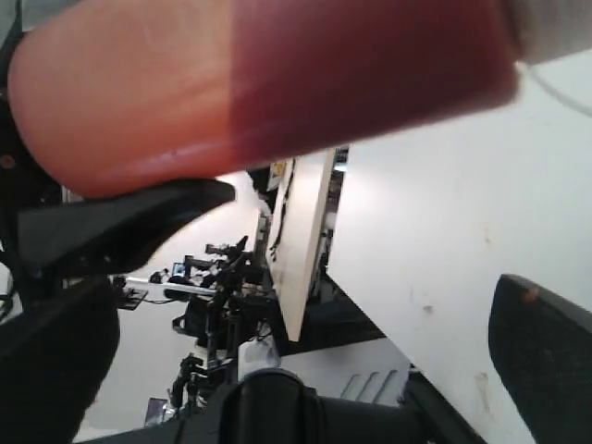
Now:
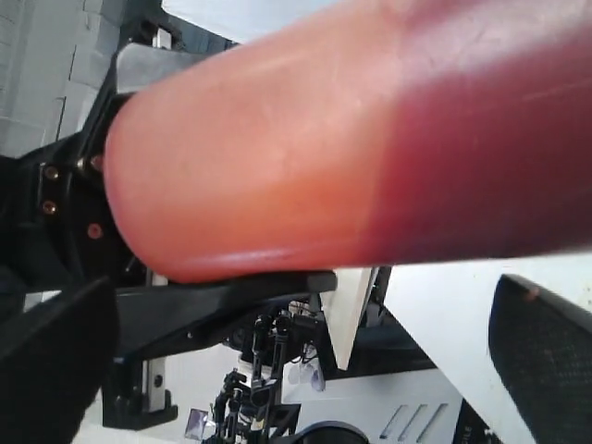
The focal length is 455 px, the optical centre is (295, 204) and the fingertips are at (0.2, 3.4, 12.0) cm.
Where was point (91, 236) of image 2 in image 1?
[4, 166]
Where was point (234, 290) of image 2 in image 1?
[140, 199]
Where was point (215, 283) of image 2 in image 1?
[122, 195]
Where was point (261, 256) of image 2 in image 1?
[158, 162]
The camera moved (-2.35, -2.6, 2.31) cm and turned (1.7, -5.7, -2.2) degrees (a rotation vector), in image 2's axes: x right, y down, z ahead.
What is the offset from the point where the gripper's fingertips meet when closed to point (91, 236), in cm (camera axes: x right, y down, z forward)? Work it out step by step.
Match in image 1: (4, 166)
Lens distortion: small
Corrected for the turn = (4, 166) rotated by (-1.7, 5.7, 2.2) degrees = (66, 172)
Shift in y = 172 − 236 = -64 px
Pixels from centre = 172 − 204 = -32 px
Depth = (focal length × move down − pixels from centre × move ahead) ÷ shift = (455 × (-2.6) − (-32) × 2.31) ÷ (-64) = (-1183 − (-73.92)) ÷ (-64) = -1109.08 ÷ (-64) = 17.3 cm
Right of the camera = (x − centre x) × depth ÷ focal length = (91 − 295) × 17.3 ÷ 455 = -7.8 cm
Down from the camera = (y − centre y) × depth ÷ focal length = (236 − 204) × 17.3 ÷ 455 = 1.2 cm
From the fingertips = (right, down, depth) − fingertips = (-7.8, 1.2, 17.3) − (0.2, 3.4, 12.0) = (-8.0, -2.2, 5.3) cm
Is that point where the fingertips would close? no
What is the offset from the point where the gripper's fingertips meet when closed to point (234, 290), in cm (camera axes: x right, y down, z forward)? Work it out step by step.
Match in image 1: (140, 199)
Lens distortion: small
Corrected for the turn = (140, 199) rotated by (-1.7, 5.7, 2.2) degrees = (189, 208)
Shift in y = 208 − 290 = -82 px
Pixels from centre = 208 − 204 = 4 px
Depth = (focal length × move down − pixels from centre × move ahead) ÷ shift = (455 × (-2.6) − 4 × 2.31) ÷ (-82) = (-1183 − 9.24) ÷ (-82) = -1192.24 ÷ (-82) = 14.5 cm
Right of the camera = (x − centre x) × depth ÷ focal length = (234 − 295) × 14.5 ÷ 455 = -1.9 cm
Down from the camera = (y − centre y) × depth ÷ focal length = (290 − 204) × 14.5 ÷ 455 = 2.7 cm
From the fingertips = (right, down, depth) − fingertips = (-1.9, 2.7, 14.5) − (0.2, 3.4, 12.0) = (-2.1, -0.7, 2.5) cm
Is that point where the fingertips would close? no
